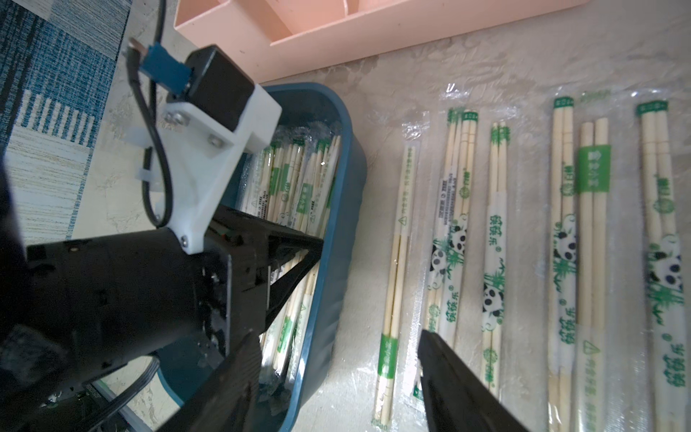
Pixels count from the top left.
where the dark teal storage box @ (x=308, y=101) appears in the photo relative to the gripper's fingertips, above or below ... above
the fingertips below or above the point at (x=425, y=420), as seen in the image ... above
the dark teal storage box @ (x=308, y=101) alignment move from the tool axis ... left by 1 in and up by 3 in
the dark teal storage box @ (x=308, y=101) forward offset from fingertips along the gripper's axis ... 6 in
